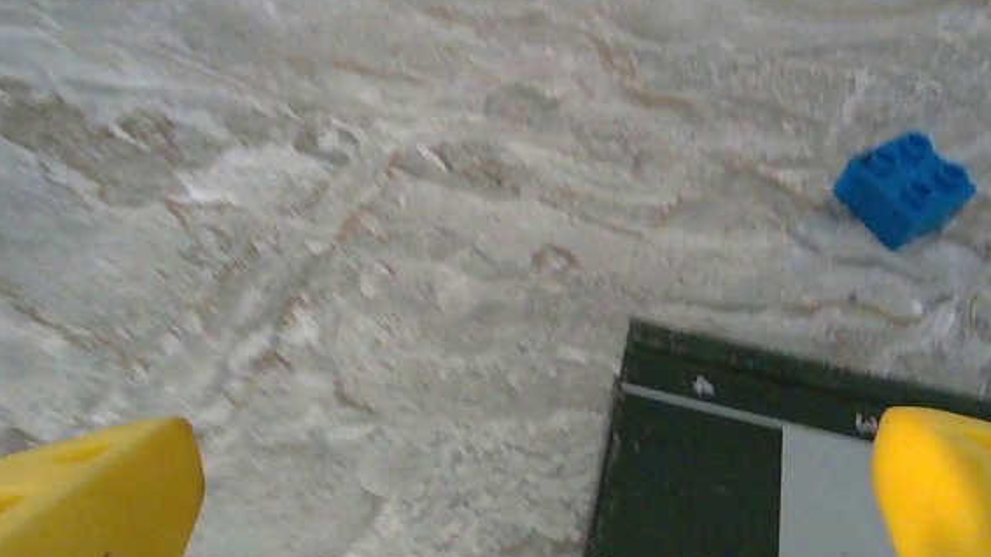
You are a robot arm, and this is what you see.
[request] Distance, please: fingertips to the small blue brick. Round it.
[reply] 20 cm.
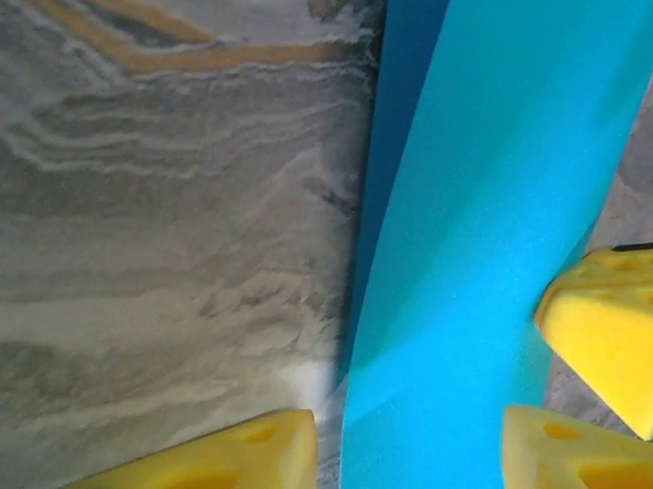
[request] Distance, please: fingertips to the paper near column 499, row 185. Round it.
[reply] 5 cm.
